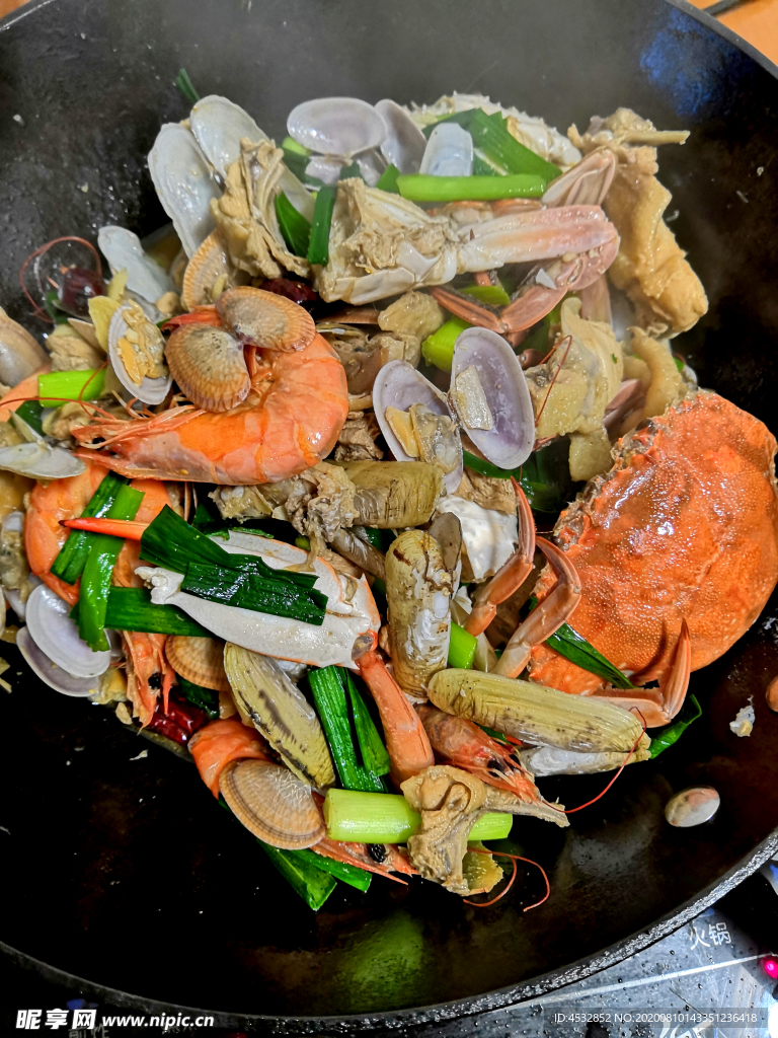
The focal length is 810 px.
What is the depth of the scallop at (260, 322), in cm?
28.6
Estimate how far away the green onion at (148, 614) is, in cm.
26.4
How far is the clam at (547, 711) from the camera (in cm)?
23.8
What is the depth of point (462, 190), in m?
0.29
